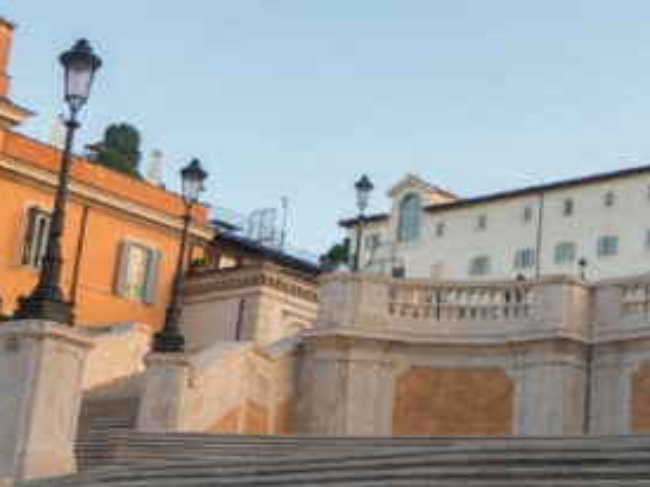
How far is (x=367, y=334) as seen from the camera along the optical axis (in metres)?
24.0

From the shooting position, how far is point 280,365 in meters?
24.2

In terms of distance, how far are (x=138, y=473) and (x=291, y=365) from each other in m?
10.0

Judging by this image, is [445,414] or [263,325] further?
[263,325]

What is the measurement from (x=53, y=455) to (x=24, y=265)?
2217 centimetres

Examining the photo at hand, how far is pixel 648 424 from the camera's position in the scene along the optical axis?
2250 cm

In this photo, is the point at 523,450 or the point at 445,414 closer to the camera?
the point at 523,450

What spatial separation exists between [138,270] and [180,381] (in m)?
19.9

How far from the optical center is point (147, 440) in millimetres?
18727

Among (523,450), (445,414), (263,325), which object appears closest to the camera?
(523,450)

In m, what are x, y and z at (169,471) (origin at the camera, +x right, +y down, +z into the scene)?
(-1.39, 2.11, 14.25)

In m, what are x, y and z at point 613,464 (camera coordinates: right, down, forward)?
(2.19, 1.70, 11.11)

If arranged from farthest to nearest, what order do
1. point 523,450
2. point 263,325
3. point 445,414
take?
1. point 263,325
2. point 445,414
3. point 523,450

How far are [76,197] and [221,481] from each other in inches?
1050

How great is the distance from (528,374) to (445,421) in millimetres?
1565

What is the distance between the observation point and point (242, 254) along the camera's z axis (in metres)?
47.1

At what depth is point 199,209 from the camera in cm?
4547

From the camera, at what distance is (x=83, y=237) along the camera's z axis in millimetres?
39486

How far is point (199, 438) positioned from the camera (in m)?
18.5

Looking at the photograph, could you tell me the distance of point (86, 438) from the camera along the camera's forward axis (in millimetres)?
20504

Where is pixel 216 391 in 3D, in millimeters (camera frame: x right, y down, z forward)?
(-1514, 2154, 22261)

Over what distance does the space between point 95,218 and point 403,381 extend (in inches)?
696
